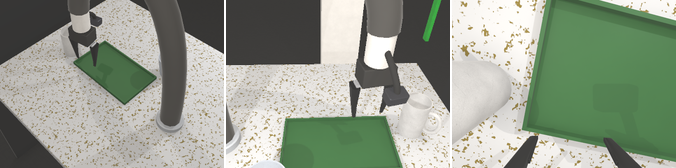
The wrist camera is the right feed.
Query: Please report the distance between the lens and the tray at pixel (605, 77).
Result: 155 millimeters
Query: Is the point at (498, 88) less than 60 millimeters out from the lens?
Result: No
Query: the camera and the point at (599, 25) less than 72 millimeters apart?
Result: No
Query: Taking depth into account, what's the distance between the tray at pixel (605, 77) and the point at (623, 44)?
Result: 44 millimeters
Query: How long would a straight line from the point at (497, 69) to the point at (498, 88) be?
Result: 28 millimeters
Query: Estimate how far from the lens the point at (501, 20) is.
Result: 145 millimeters
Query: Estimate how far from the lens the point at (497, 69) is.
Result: 144 millimeters
